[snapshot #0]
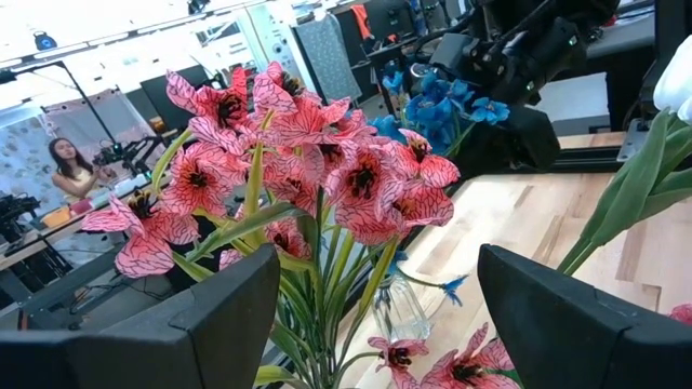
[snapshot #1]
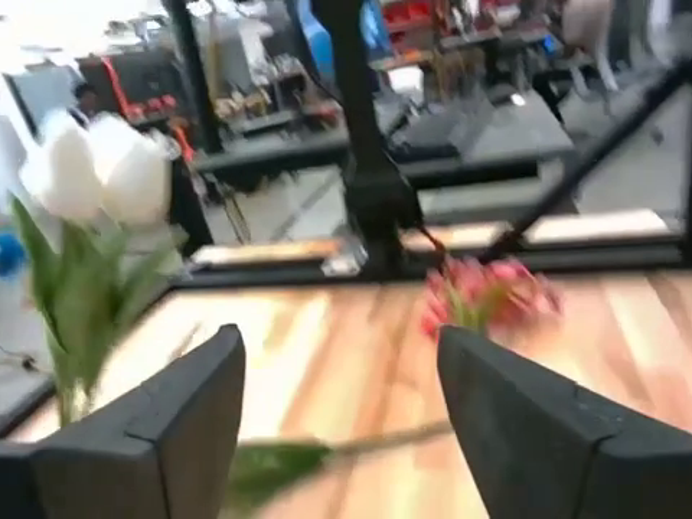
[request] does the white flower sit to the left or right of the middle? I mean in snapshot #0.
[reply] right
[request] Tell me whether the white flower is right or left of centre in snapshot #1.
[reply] left
